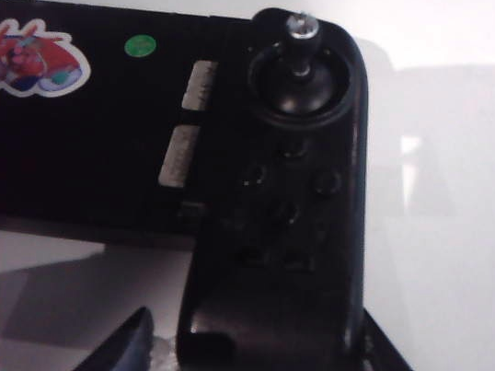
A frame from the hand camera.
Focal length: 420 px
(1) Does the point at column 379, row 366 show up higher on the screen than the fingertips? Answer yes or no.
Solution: no
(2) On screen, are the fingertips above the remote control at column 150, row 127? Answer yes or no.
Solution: no
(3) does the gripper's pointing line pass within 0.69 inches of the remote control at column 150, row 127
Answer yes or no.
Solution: no
